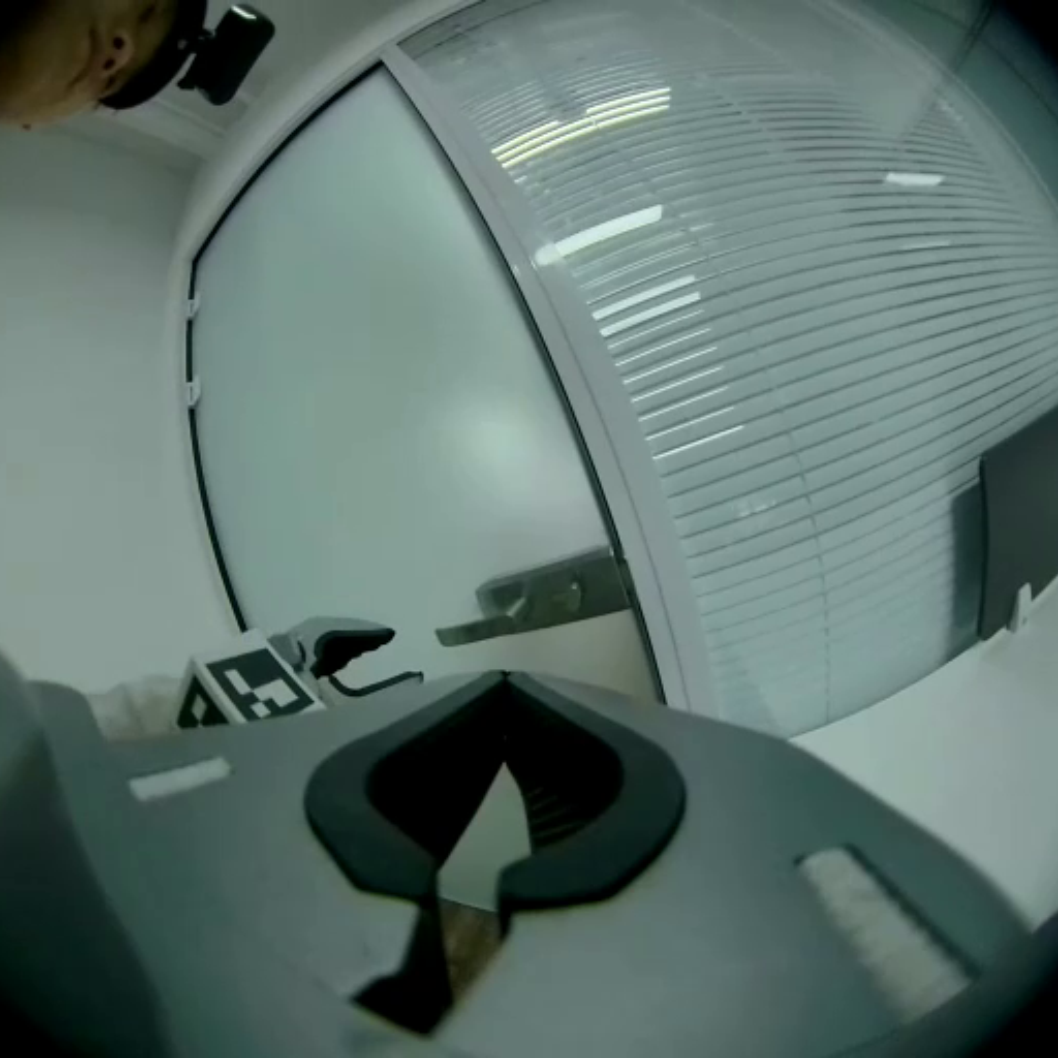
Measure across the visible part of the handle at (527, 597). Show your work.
Physical size: about 6.9 cm
Edge pixels: (521, 571), (535, 629)
Size in pixels = sqrt((535 - 521)^2 + (629 - 571)^2) = 60 px
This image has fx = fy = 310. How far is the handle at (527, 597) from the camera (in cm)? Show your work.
Depth = focal length * physical size / size in pixels = 310 * 6.9 / 60 = 35.6 cm
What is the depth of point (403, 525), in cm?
41.2
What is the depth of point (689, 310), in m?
0.258
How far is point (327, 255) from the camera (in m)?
0.400
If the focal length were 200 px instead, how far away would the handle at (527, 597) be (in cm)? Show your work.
Depth = focal length * physical size / size in pixels = 200 * 6.9 / 60 = 23.0 cm
